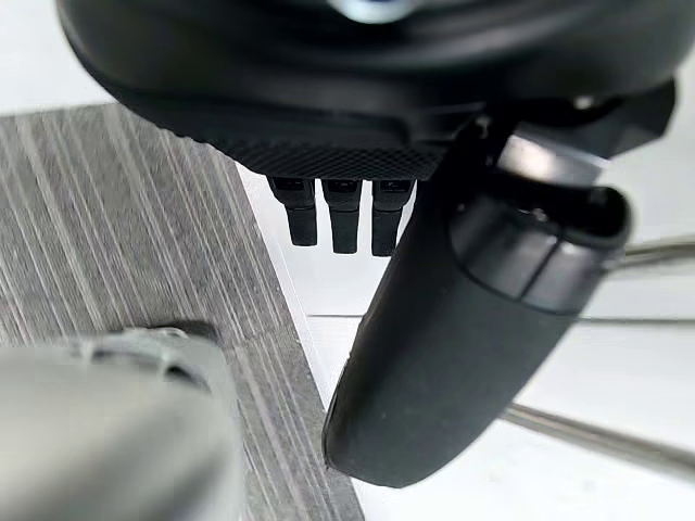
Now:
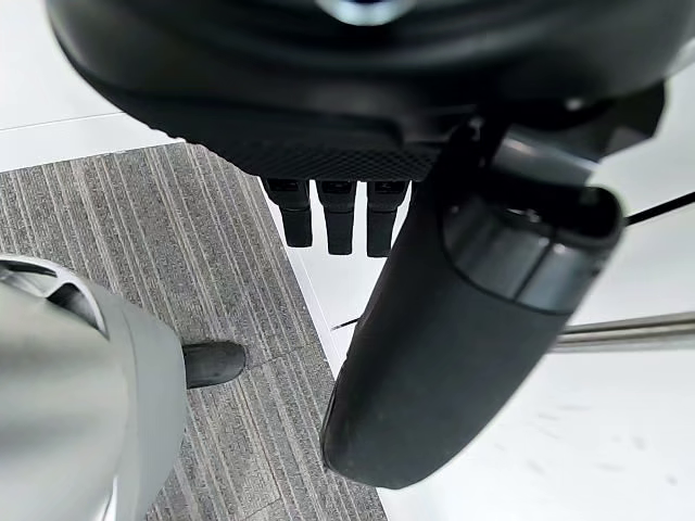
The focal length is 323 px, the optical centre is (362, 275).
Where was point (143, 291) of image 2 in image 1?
[105, 267]
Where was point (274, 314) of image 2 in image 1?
[246, 294]
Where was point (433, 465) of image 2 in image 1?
on the gripper
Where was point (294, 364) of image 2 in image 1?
[268, 345]
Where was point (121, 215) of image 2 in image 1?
[76, 181]
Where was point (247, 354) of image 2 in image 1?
[218, 335]
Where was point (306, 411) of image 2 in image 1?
[279, 391]
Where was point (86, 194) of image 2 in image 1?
[34, 156]
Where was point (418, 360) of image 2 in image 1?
on the gripper
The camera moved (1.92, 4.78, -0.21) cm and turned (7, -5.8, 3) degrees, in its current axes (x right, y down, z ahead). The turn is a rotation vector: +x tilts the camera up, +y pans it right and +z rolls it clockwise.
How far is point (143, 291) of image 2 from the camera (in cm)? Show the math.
In image 1: (105, 267)
Lens distortion: small
Without the rotation = (105, 267) rotated by (-7, 5.8, -3) degrees = (154, 318)
Shift in y = 318 - 291 = 27 px
Pixels from centre = 318 - 275 = 43 px
Depth = (focal length * move down - pixels from centre * move ahead) / shift = (323 * 4.78 - 43 * (-0.21)) / 27 = (1543.94 - (-9.03)) / 27 = 1552.97 / 27 = 57.5 cm
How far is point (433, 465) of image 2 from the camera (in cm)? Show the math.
In image 1: it moves with the camera, so can't triangulate
Depth by eye ~ 8.0 cm
